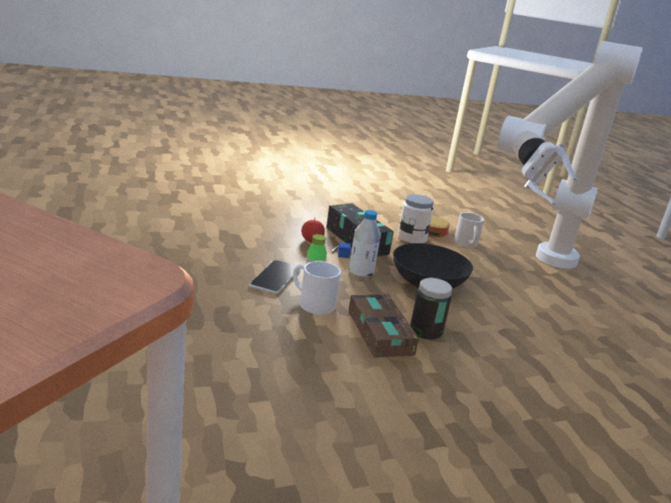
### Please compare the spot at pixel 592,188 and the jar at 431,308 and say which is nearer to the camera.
the jar at 431,308

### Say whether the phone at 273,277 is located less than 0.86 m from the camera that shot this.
no

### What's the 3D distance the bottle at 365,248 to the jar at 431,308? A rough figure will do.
approximately 0.3 m

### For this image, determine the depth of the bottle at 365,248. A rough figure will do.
approximately 1.5 m

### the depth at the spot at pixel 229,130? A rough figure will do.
approximately 2.6 m

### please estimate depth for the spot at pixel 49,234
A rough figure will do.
approximately 0.5 m

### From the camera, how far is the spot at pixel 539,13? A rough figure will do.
approximately 2.5 m

